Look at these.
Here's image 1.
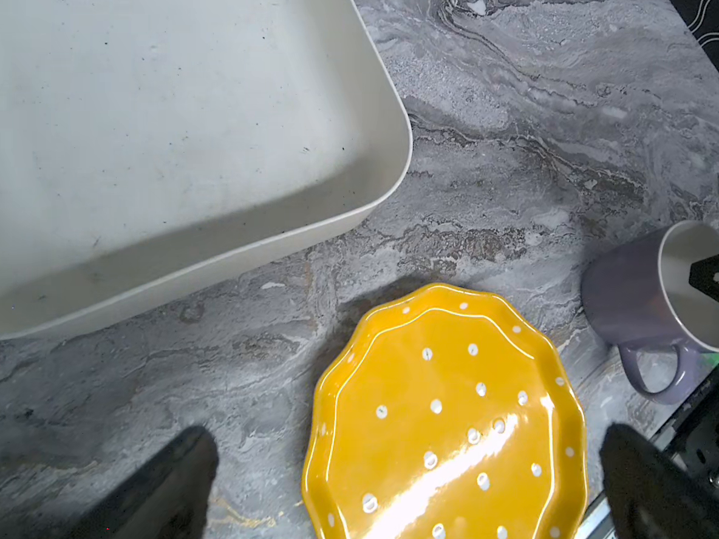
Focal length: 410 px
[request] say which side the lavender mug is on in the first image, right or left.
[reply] Right.
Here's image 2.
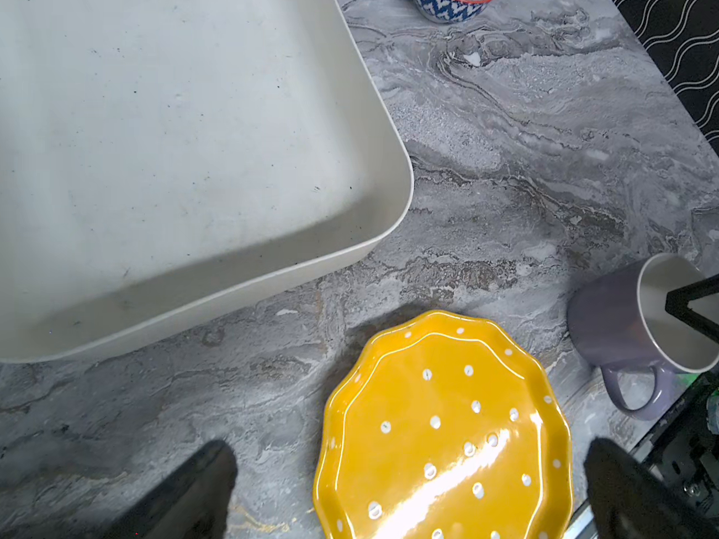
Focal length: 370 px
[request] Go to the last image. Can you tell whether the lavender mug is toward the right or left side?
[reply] Right.
